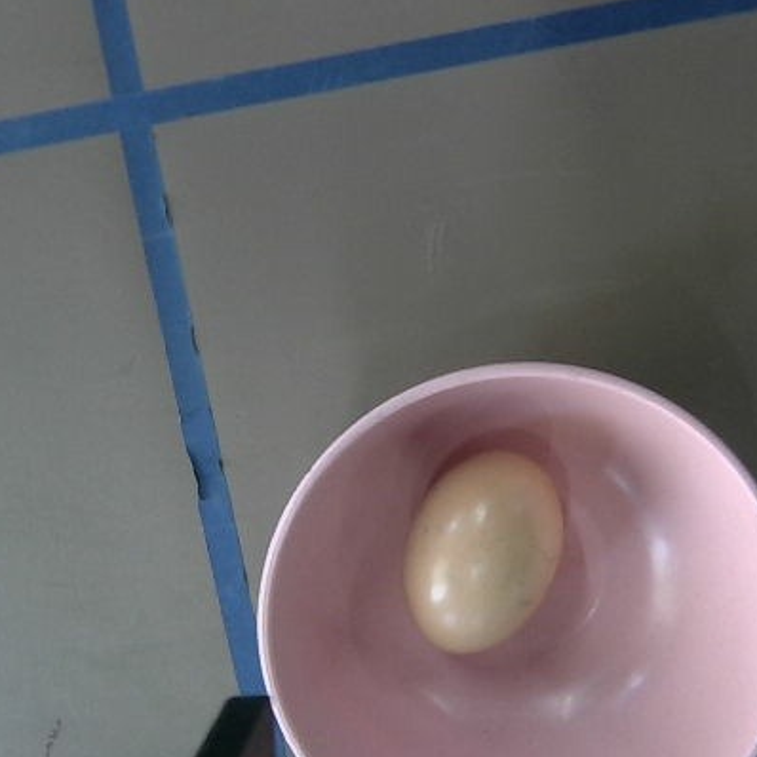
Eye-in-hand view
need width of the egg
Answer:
Somewhere near 4.3 centimeters.
